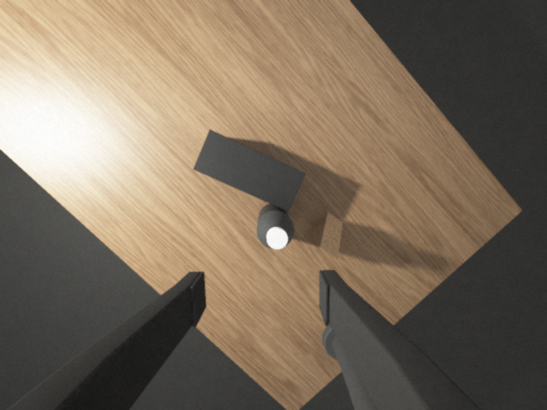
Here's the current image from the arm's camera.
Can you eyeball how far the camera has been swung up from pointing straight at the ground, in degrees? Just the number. 7
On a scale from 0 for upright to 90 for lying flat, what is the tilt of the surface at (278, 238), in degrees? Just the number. 90
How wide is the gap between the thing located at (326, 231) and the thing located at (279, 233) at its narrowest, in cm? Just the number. 6
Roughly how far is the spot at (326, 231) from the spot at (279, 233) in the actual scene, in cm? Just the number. 17
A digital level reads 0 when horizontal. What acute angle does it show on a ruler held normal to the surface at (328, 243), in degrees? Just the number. 33
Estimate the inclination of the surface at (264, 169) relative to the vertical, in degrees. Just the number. 90
